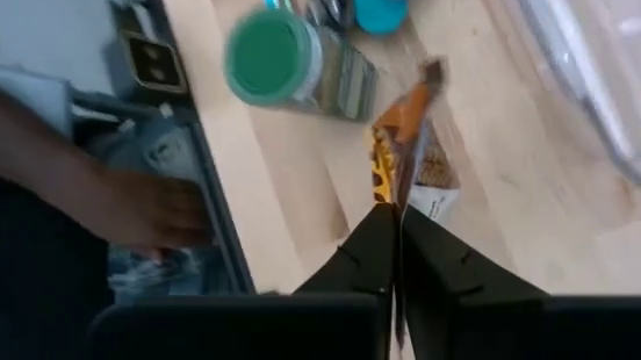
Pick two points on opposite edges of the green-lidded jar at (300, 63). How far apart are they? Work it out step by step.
True size ≈ 3.8 cm
Edge pixels: (294, 108), (307, 22)
Size in pixels = sqrt((307 - 294)^2 + (108 - 22)^2) = 87 px
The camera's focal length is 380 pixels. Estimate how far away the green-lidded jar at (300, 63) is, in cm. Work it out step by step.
Distance from the camera = focal length * true size / size in pixels = 380 * 3.8 / 87 = 16.6 cm
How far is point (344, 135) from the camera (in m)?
0.26
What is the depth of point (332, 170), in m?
0.27
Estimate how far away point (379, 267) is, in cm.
6.7
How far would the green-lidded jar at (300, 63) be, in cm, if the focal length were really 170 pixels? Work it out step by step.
Distance from the camera = focal length * true size / size in pixels = 170 * 3.8 / 87 = 7.4 cm
